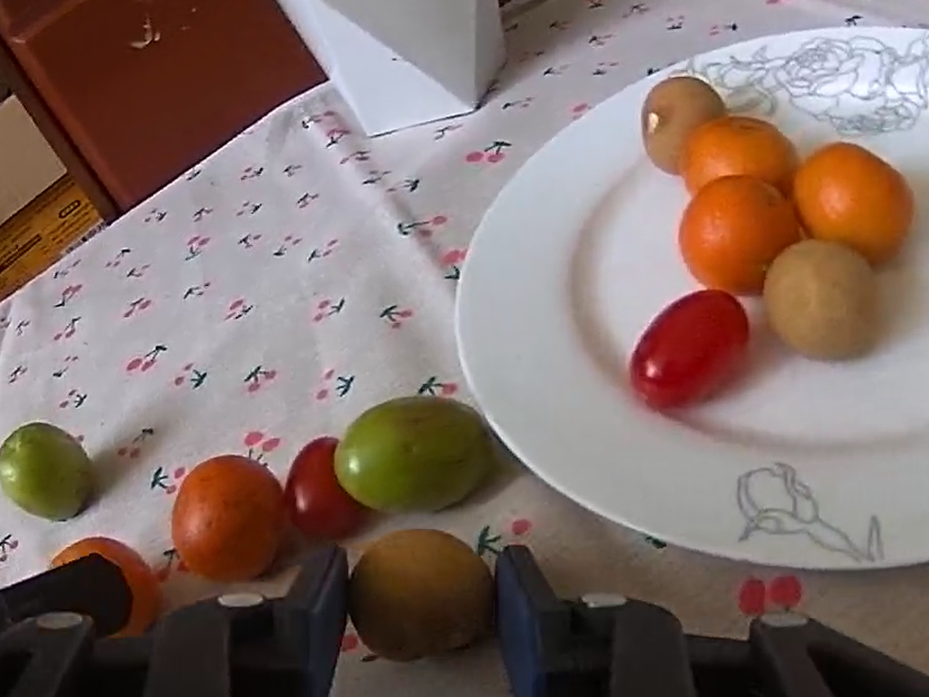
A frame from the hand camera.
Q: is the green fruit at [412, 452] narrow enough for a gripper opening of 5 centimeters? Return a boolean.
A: true
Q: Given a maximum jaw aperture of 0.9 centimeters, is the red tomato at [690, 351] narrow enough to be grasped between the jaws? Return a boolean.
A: false
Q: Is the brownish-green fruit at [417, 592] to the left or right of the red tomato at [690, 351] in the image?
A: left
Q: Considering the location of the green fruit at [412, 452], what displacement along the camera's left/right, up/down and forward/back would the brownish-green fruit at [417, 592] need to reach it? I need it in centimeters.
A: 0.1 centimeters left; 1.9 centimeters up; 4.7 centimeters forward
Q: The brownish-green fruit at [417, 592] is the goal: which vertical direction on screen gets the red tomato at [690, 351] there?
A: down
